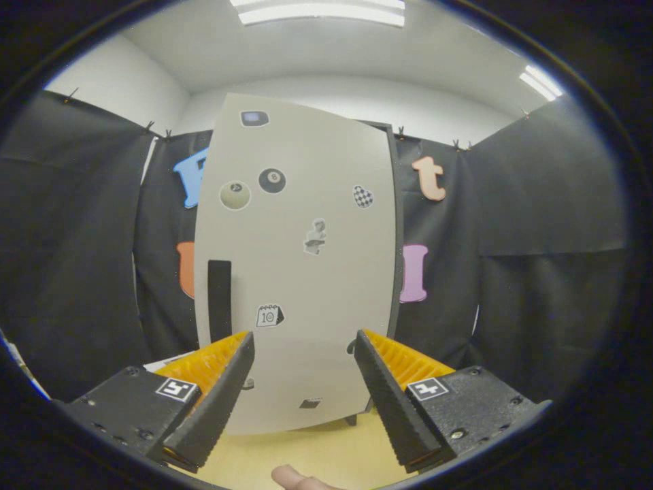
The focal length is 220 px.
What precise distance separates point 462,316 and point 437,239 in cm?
50.8

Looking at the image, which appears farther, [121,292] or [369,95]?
[369,95]

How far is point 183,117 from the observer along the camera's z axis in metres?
1.23

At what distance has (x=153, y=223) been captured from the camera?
820 mm

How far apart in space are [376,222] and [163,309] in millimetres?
1031

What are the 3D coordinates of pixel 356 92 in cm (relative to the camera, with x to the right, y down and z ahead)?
(27.2, -129.6, 123.4)

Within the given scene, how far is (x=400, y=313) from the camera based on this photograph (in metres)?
0.97

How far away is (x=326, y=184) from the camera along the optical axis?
35.4 cm

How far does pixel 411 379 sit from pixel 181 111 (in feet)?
7.09

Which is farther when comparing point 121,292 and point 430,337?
point 430,337

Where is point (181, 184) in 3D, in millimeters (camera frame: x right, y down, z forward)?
(-729, -366, 898)

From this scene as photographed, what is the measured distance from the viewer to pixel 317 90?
1.25 m

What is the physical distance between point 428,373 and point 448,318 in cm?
112.9

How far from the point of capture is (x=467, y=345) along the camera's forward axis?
3.047ft

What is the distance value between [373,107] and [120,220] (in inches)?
66.78

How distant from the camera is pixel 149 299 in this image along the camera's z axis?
785mm

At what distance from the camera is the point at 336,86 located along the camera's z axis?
125.6 cm

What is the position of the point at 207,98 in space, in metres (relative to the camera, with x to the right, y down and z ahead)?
(-0.975, -1.496, 1.257)

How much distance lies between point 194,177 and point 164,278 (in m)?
0.60

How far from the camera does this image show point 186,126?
4.011ft

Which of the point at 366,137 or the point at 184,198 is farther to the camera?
the point at 184,198

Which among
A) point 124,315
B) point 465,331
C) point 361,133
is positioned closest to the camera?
point 361,133

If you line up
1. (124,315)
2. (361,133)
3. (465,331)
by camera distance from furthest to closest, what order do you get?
(465,331), (124,315), (361,133)
